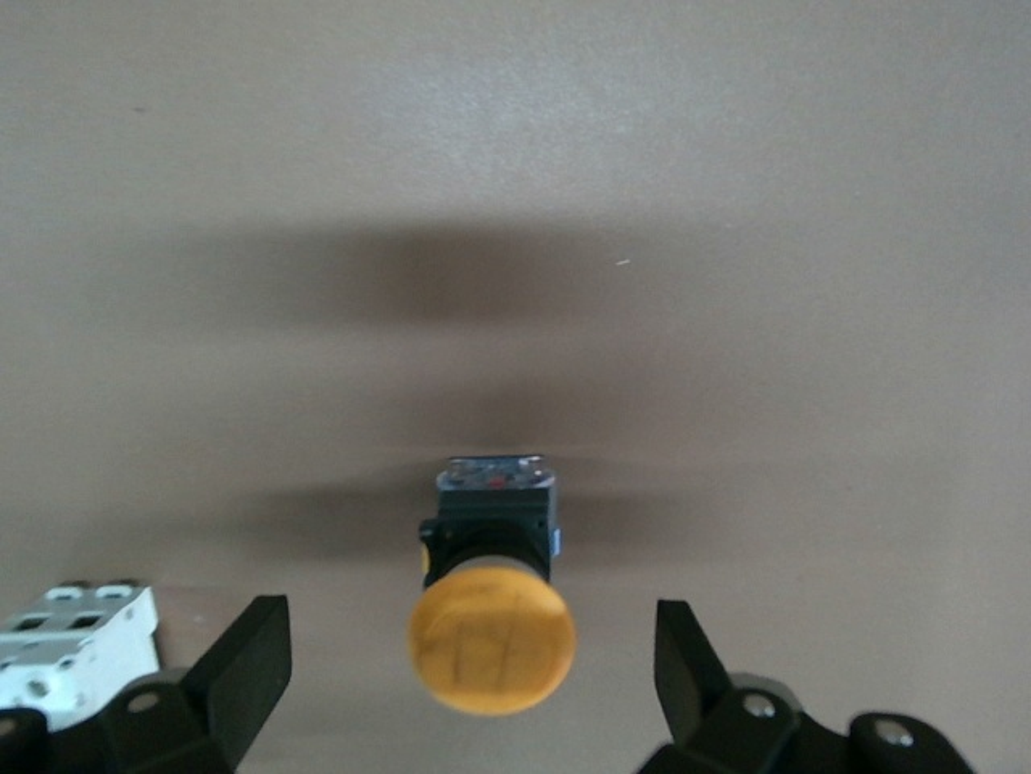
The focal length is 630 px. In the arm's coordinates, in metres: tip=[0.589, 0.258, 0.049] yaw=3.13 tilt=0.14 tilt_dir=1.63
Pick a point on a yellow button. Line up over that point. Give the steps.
Yellow button: pixel (490, 642)
Going straight down, the gripper lands at: (478, 616)
Gap right in the image: about 0.004 m
Gap up in the image: about 0.009 m (measured parallel to the ground, though from here the point appears below the landing spot)
Image right, in the arm's axes = (cos(yaw), sin(yaw)) = (cos(3.13), sin(3.13)) = (-1.000, 0.012)
Image up, in the arm's axes = (-sin(yaw), cos(yaw)) = (-0.012, -1.000)
Move = gap right * image right + gap up * image up = 0.004 * (-1.000, 0.012) + 0.009 * (-0.012, -1.000) = (-0.004, -0.009) m
New position = tip + move = (0.589, 0.258) + (-0.004, -0.009) = (0.585, 0.249) m
Length of the move = sqrt((-0.004)^2 + (-0.009)^2) = 0.010 m
Lined up before moving (within 0.02 m)? 0.010 < 0.02, so yes
